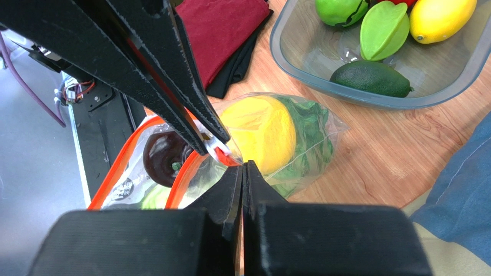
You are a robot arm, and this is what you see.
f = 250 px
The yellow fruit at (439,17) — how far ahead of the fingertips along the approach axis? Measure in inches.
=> Close to 9.5 inches.
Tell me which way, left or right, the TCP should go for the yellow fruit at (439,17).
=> Easy: right.
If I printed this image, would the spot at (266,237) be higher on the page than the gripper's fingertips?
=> No.
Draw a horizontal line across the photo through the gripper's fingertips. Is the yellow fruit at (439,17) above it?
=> Yes.
